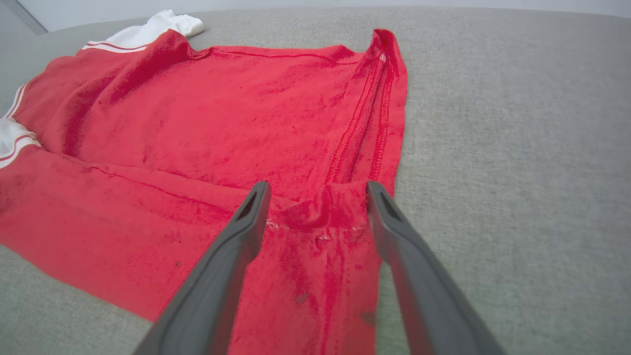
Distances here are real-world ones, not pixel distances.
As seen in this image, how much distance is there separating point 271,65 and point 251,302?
197mm

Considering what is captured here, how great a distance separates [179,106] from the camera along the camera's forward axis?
0.209m

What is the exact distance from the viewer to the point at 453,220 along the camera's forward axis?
0.132 metres

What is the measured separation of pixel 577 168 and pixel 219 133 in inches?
9.41

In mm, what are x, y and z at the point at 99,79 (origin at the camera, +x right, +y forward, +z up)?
(-214, 231, 94)

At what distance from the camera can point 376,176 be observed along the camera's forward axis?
5.74 inches

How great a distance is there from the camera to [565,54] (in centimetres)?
19.9

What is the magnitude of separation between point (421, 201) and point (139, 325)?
0.173 metres

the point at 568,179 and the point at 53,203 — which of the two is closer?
the point at 568,179

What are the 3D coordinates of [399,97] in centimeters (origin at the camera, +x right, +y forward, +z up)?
(6.3, 18.0, 5.8)

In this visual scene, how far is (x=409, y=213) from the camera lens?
0.447ft

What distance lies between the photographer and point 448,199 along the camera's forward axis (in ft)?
0.453

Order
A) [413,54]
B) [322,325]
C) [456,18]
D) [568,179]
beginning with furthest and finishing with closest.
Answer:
1. [456,18]
2. [413,54]
3. [568,179]
4. [322,325]

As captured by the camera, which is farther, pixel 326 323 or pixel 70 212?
pixel 70 212

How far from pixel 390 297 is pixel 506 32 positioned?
273 millimetres

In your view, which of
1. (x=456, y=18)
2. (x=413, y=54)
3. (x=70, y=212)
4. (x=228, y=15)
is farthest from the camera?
(x=228, y=15)

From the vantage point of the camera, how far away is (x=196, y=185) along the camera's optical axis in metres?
0.156

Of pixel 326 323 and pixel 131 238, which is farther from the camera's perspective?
pixel 131 238

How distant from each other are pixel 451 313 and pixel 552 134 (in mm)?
170

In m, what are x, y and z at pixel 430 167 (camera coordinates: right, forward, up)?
(0.073, 0.150, 0.005)

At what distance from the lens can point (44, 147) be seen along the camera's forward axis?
0.202 metres

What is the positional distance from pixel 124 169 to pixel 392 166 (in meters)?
0.188

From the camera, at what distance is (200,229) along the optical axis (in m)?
0.145
